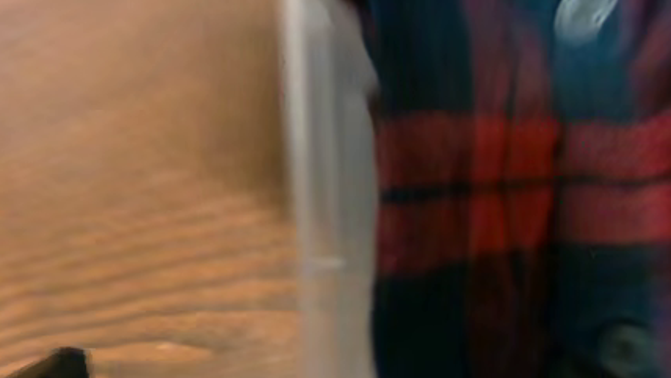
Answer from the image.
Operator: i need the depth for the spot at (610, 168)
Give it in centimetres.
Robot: 20.0 centimetres
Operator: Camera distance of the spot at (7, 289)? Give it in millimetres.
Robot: 270 millimetres
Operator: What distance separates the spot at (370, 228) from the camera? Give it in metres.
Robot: 0.226 metres
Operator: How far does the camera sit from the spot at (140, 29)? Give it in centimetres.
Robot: 27.3 centimetres
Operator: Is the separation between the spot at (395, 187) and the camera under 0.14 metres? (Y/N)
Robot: N
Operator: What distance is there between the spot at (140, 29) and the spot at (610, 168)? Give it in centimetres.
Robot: 23.8 centimetres
